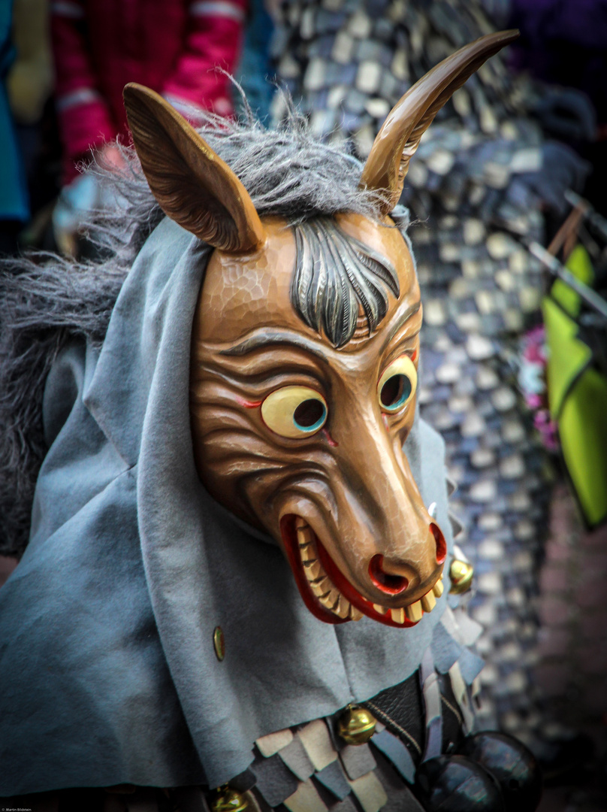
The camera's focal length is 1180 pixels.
Q1. The carved wooden animal mask at [311, 361]: less than 40 in from camera?
(A) Yes
(B) No
A1. (A)

Q2. the depth at the mask's pointed ear at [422, 115]?
(A) 34 in
(B) 8 in
(C) 71 in
(D) 17 in
A2. (A)

Q3. How far does the camera sit from the mask's right ear at [190, 176]?
(A) 20 in
(B) 81 in
(C) 51 in
(D) 32 in
A3. (D)

Q4. How much distance separates the camera from pixel [243, 551]?
(A) 36 in
(B) 19 in
(C) 10 in
(D) 5 in
A4. (A)

Q5. How far is pixel [119, 664] from where the picture was taken?
(A) 18 in
(B) 34 in
A5. (B)

Q6. Can you tell how far pixel [370, 601] is from the camera?
(A) 10 in
(B) 33 in
(C) 19 in
(D) 6 in
A6. (B)

